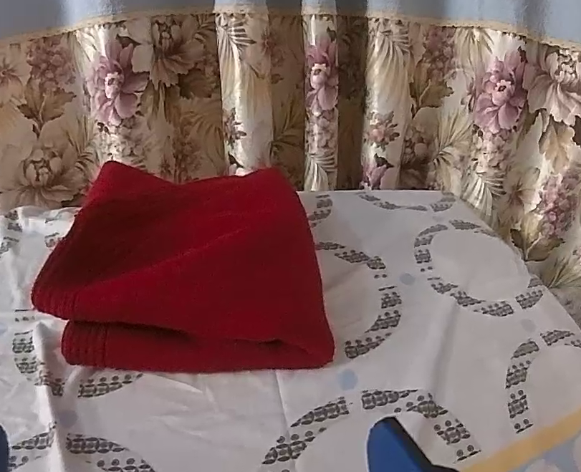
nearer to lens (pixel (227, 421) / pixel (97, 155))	pixel (227, 421)
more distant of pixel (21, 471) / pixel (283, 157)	pixel (283, 157)
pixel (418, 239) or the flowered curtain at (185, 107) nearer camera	pixel (418, 239)
